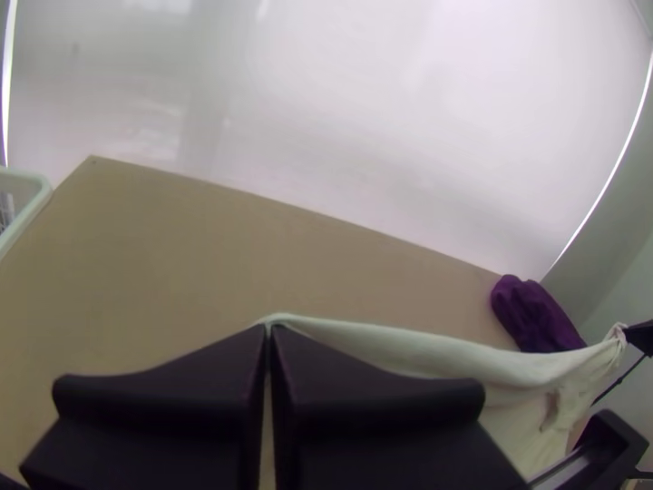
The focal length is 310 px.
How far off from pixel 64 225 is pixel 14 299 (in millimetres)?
139

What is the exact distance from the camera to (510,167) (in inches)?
29.13

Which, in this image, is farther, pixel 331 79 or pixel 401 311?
pixel 331 79

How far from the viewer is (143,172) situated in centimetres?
47.4

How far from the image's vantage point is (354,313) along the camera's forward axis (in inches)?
17.19

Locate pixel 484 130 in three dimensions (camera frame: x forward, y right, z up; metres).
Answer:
(0.665, 0.401, 0.276)

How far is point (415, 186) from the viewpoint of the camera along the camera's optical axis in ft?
2.415

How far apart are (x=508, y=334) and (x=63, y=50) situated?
1.144 meters

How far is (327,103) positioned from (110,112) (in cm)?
46.3

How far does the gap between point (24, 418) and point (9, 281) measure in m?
0.168

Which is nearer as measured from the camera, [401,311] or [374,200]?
[401,311]

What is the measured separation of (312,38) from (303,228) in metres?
0.365

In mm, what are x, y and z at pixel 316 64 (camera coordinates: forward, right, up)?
(536, -6, 348)

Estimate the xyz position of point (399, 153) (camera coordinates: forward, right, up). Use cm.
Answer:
(67.9, 17.1, 20.4)

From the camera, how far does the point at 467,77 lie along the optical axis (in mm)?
581

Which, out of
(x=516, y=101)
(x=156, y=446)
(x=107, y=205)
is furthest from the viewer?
(x=516, y=101)

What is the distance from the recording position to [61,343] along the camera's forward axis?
0.209 metres

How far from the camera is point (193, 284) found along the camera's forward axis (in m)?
0.349

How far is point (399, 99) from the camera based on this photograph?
60.1 centimetres

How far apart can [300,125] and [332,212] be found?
0.226 metres

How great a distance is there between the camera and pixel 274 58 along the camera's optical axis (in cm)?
51.5

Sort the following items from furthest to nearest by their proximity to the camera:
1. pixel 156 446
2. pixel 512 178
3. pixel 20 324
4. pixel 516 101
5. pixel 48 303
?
pixel 512 178, pixel 516 101, pixel 48 303, pixel 20 324, pixel 156 446
